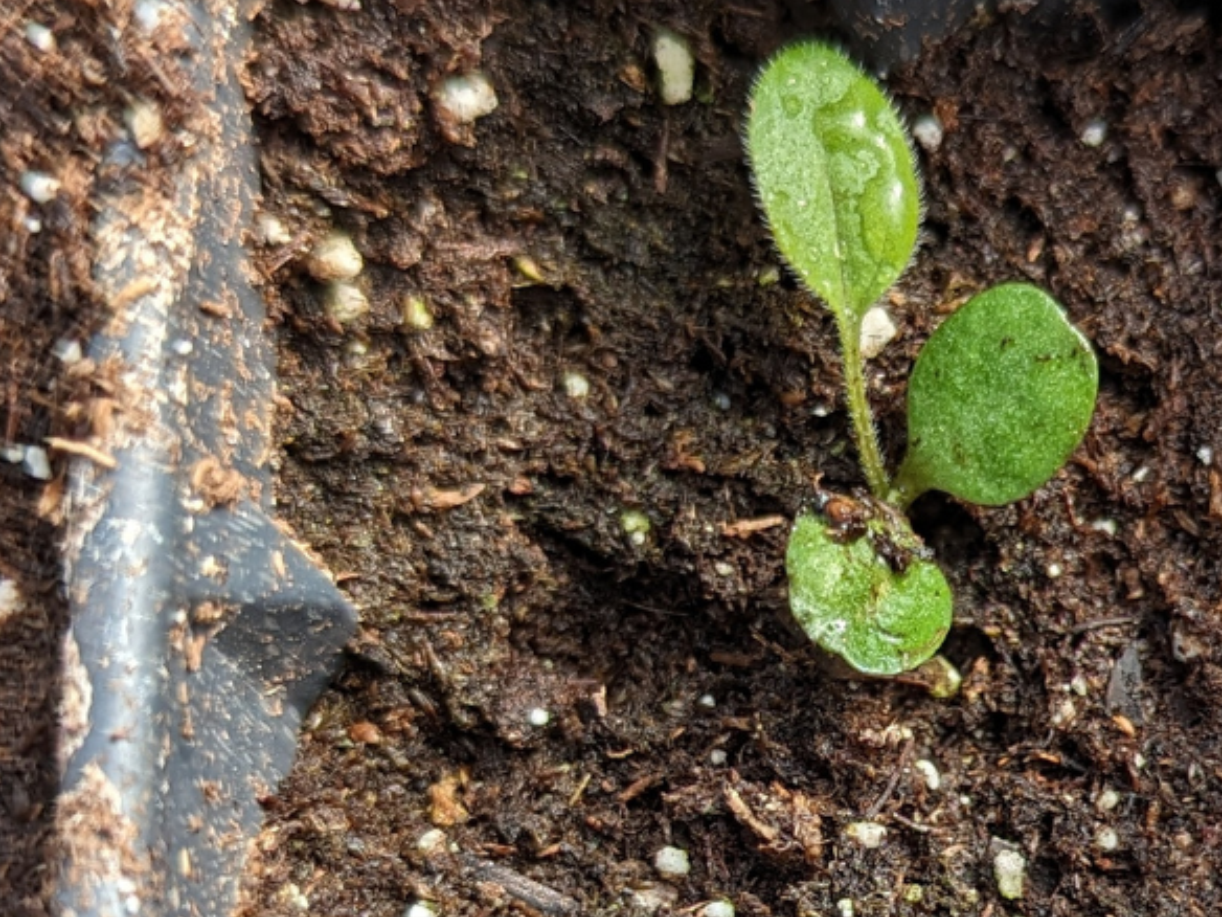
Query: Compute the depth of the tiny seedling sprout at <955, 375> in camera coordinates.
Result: Approximately 0.080m.
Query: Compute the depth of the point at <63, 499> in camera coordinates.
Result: Approximately 0.083m.
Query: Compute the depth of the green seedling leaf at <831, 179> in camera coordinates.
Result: Approximately 0.081m.
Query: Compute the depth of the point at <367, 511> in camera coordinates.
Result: Approximately 0.087m.
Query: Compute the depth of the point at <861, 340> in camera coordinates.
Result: Approximately 0.087m.
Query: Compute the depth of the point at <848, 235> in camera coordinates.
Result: Approximately 0.082m.
